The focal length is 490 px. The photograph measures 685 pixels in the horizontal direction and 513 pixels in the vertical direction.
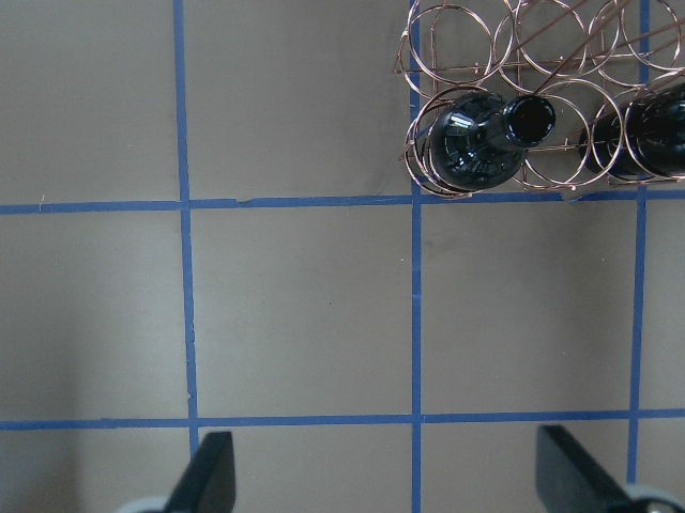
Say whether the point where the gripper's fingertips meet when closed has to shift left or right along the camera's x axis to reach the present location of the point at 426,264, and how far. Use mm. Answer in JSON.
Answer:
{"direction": "right", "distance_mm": 72}

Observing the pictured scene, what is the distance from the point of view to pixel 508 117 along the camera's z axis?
267mm

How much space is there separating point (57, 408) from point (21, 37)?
39.7 centimetres

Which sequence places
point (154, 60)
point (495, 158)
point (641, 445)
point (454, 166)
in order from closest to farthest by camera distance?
point (495, 158)
point (454, 166)
point (154, 60)
point (641, 445)

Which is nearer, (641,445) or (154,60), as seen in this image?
(154,60)

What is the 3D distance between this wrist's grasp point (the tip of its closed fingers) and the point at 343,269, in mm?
371

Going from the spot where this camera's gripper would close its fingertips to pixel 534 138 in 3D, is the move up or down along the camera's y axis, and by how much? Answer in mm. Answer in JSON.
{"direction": "up", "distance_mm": 122}

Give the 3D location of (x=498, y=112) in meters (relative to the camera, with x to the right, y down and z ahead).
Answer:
(0.087, -0.082, 0.287)

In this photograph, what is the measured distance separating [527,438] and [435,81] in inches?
15.62

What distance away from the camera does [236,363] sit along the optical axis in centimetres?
53.7

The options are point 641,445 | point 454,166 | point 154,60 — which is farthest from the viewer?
point 641,445

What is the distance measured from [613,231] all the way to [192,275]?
1.478ft

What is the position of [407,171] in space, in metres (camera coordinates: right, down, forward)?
(0.061, -0.086, 0.518)

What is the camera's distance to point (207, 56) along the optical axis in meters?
0.508

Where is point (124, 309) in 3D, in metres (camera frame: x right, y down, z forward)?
(-0.242, 0.061, 0.532)

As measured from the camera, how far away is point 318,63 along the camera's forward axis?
1.669 feet

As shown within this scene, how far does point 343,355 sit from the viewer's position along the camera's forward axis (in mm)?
536

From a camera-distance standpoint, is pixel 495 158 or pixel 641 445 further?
pixel 641 445

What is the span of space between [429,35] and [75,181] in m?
0.399

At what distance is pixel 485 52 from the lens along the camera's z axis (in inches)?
19.97

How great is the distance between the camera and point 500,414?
1.777ft

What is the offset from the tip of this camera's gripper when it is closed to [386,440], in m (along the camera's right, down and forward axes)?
(0.031, 0.147, 0.385)

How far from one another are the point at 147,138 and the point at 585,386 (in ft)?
1.769

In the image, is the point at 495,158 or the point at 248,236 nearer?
the point at 495,158

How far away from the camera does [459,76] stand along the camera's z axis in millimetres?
509

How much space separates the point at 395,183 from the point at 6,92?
416mm

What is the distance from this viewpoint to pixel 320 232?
1.720 feet
